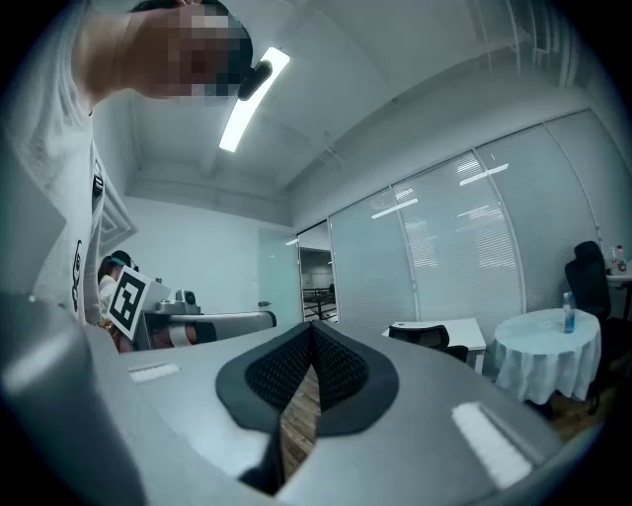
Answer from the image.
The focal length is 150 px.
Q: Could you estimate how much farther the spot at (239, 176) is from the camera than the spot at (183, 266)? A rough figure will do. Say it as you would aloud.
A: eighty-three centimetres
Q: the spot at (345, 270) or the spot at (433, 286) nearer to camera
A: the spot at (433, 286)
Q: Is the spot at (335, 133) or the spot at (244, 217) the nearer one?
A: the spot at (335, 133)
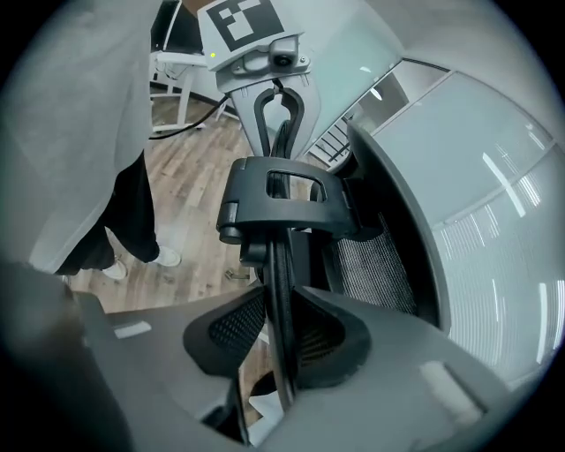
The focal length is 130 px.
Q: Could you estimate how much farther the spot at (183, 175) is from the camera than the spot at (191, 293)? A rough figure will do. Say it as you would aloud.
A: twenty-nine centimetres
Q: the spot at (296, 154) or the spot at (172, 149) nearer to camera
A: the spot at (296, 154)
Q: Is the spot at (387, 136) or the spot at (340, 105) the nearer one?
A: the spot at (387, 136)
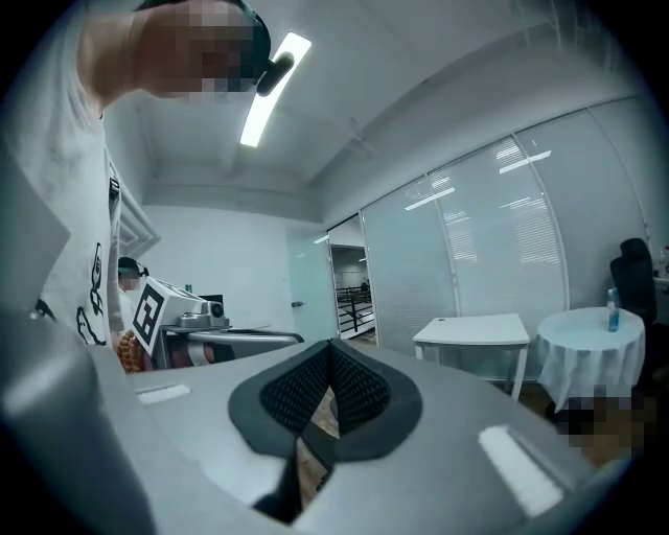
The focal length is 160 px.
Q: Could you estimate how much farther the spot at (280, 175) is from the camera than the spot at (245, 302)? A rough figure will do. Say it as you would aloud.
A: sixty-three centimetres
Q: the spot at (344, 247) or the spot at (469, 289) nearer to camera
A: the spot at (469, 289)
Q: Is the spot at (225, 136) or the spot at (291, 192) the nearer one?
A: the spot at (225, 136)
